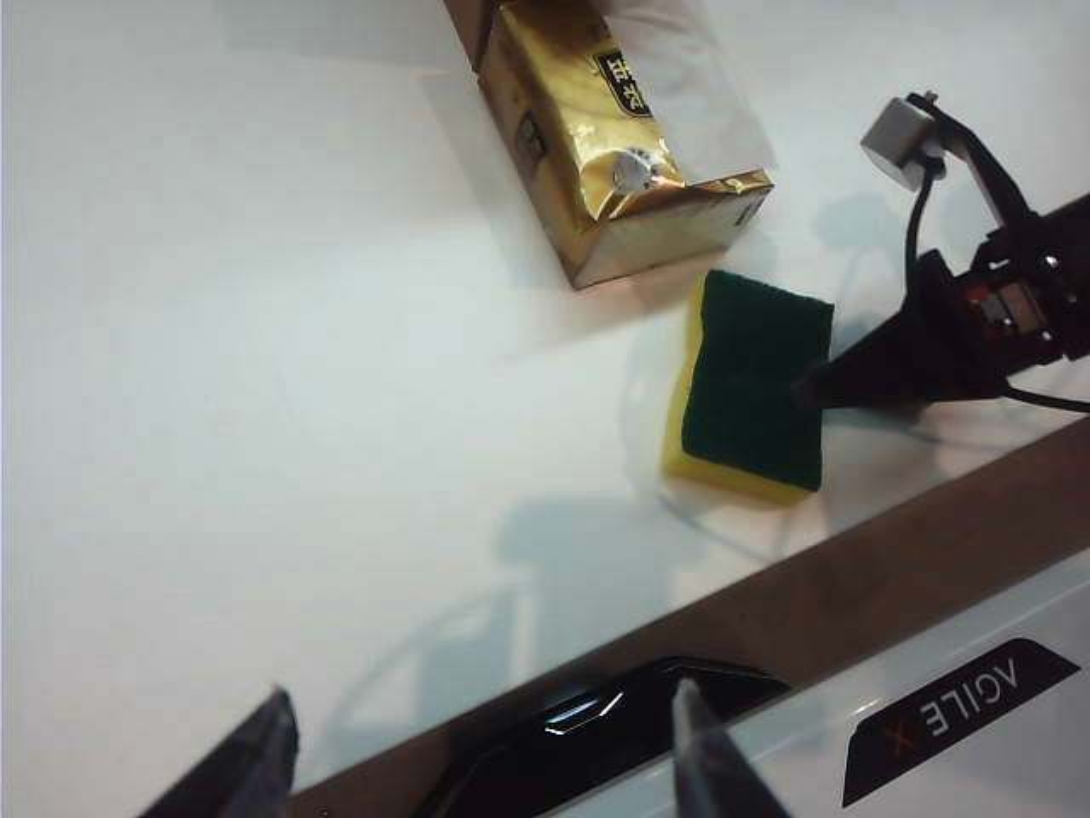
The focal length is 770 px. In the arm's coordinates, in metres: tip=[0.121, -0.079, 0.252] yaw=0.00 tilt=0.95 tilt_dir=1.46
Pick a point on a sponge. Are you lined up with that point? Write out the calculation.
Sponge: pixel (750, 391)
Where the gripper would land if it went straight down: (433, 756)
Error right in the picture: about 0.134 m
Error up in the picture: about 0.164 m
Picture right, in the arm's axes = (cos(yaw), sin(yaw)) = (cos(0.00), sin(0.00)) = (1.000, 0.000)
Picture up, in the arm's axes = (-sin(yaw), cos(yaw)) = (0.000, 1.000)
Move = error right * picture right + error up * picture up = 0.134 * (1.000, 0.000) + 0.164 * (0.000, 1.000) = (0.134, 0.164) m
Goal = tip + move = (0.121, -0.079) + (0.134, 0.164) = (0.255, 0.085) m
Length of the move = sqrt(0.134^2 + 0.164^2) = 0.212 m
Lined up (within 0.02 m)? 0.212 >= 0.02, so no
